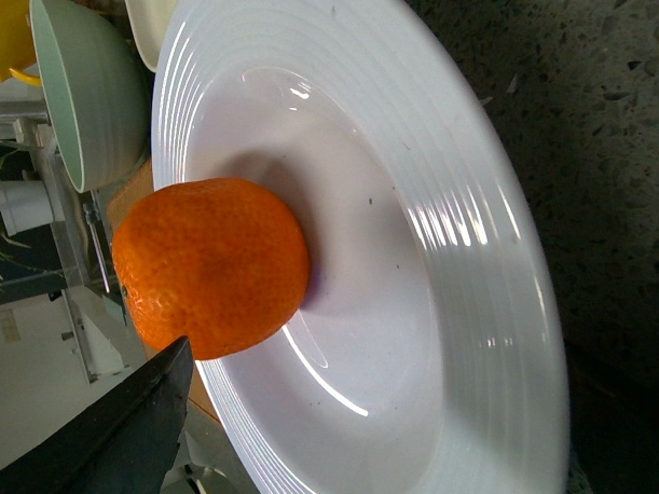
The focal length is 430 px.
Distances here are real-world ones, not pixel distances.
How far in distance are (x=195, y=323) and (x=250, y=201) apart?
1.83 inches

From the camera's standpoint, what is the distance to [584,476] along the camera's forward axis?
0.098 metres

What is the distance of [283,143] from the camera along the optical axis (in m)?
0.158

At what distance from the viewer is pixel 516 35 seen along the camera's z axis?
0.093 meters

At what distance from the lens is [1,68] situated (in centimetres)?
33.5

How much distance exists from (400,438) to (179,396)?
0.080 meters

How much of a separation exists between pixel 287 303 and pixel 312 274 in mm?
18

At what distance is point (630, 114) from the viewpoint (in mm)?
80

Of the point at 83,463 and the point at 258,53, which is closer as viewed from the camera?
the point at 83,463

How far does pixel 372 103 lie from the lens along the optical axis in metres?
0.079

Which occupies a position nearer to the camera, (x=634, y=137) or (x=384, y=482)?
(x=634, y=137)

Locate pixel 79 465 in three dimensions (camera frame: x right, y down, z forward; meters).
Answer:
(-0.037, 0.032, 0.061)

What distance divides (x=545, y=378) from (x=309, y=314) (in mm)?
123

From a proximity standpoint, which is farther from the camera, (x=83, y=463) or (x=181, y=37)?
(x=181, y=37)

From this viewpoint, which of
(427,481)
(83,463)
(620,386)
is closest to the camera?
(83,463)

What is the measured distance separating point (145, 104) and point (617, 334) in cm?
28.1

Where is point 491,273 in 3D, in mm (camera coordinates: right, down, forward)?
(26, 4, 70)

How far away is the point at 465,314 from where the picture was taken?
0.255 ft

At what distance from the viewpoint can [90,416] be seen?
2.83 inches

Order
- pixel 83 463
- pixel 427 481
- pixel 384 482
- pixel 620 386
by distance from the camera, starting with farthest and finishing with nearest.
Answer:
pixel 384 482 → pixel 427 481 → pixel 620 386 → pixel 83 463

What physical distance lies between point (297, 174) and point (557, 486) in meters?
0.122

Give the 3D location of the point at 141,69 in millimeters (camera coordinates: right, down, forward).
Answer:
(-121, -115, 276)

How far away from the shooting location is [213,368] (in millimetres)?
226
